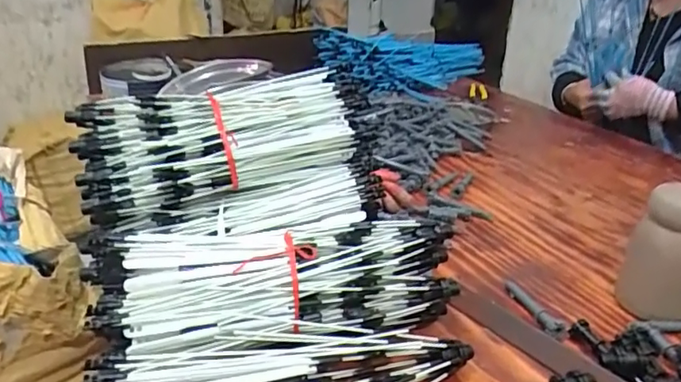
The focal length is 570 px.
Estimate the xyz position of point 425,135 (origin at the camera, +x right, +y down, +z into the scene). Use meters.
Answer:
(0.160, -0.106, 1.070)

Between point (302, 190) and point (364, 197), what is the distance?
7.4 cm

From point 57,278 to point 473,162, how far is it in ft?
2.28

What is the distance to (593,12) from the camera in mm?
1417

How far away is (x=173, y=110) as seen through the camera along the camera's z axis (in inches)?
25.63

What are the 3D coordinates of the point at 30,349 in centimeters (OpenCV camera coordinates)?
(-39.0, 19.9, 71.4)

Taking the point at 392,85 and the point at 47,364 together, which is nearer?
the point at 47,364

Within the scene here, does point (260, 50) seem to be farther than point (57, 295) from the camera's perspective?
Yes

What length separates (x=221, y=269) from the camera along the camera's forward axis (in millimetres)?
501

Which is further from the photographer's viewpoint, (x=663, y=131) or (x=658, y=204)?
(x=663, y=131)

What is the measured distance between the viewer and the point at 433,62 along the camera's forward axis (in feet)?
5.16

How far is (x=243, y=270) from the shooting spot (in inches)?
19.82

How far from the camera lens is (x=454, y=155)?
1.04 metres

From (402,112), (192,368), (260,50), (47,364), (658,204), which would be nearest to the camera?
(192,368)

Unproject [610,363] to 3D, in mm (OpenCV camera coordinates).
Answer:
(246, 157, 517)

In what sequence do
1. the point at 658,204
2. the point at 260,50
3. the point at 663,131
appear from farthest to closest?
the point at 260,50 > the point at 663,131 > the point at 658,204

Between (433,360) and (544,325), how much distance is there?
0.15 metres

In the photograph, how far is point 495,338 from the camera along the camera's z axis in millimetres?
575

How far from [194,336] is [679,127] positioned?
122.3 cm

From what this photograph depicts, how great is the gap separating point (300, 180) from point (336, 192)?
1.95 inches

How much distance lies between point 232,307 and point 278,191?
7.26 inches

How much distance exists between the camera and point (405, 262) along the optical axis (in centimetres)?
54.5

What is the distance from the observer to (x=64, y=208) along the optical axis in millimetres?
2230
